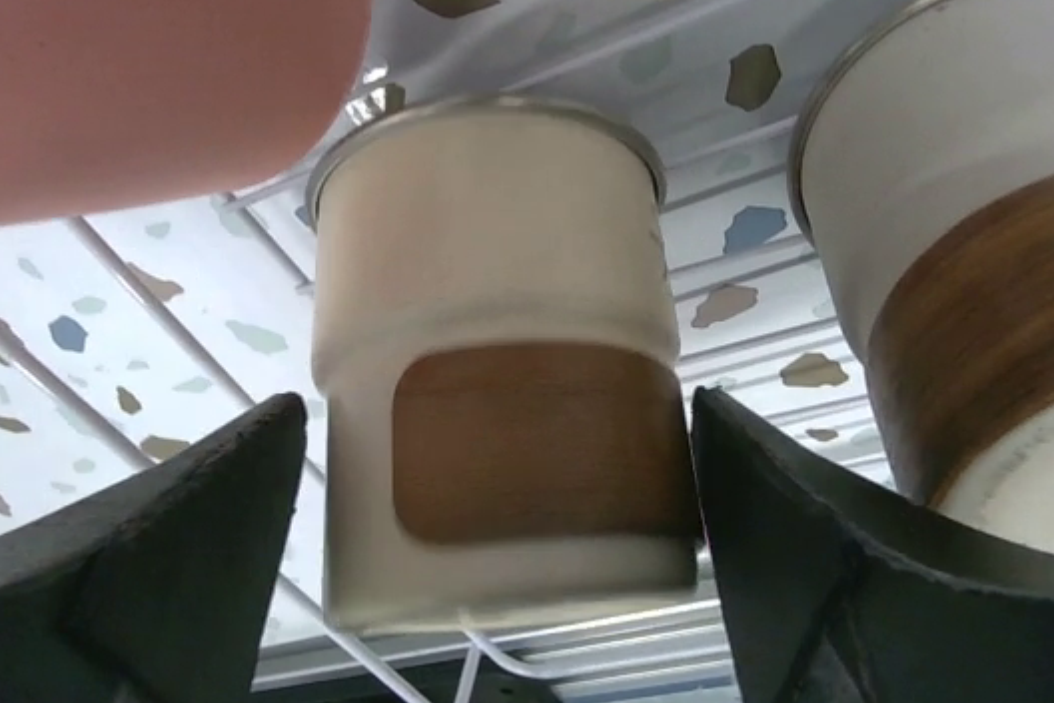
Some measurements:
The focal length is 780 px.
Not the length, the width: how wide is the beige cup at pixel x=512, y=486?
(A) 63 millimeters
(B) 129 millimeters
(A) 63 millimeters
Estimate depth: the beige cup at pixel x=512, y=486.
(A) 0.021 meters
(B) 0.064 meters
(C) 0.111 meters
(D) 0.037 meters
(C) 0.111 meters
